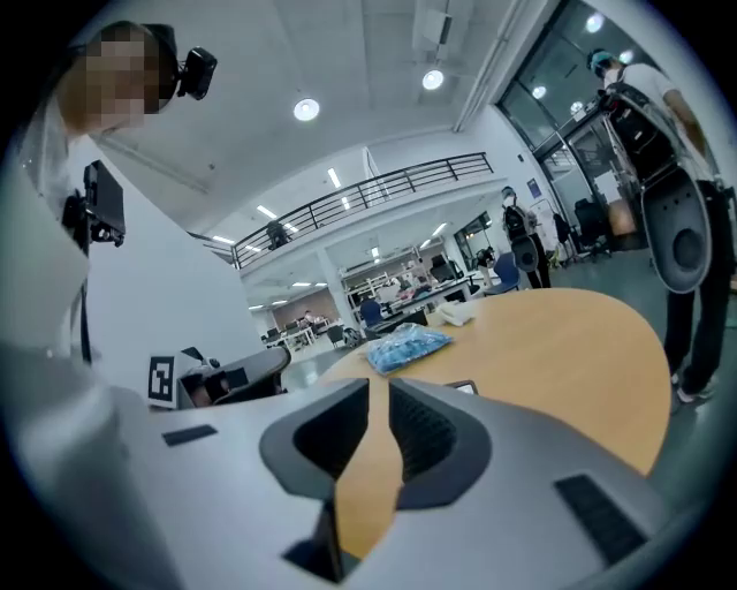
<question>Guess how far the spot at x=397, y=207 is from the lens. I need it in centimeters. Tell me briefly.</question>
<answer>The spot at x=397, y=207 appears at a camera distance of 368.2 cm.</answer>
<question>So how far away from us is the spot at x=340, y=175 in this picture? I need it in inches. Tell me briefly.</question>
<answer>The spot at x=340, y=175 sits 174.3 in from the camera.</answer>
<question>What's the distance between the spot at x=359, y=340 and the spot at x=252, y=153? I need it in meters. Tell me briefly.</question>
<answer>From the spot at x=359, y=340 to the spot at x=252, y=153 it is 4.990 m.</answer>
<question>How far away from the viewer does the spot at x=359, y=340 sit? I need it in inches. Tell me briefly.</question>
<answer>The distance between the lens and the spot at x=359, y=340 is 147.2 in.</answer>
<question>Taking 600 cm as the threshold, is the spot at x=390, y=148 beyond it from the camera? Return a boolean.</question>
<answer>False</answer>
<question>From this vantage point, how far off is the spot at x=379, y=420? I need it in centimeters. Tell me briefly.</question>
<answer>The spot at x=379, y=420 appears at a camera distance of 30.2 cm.</answer>
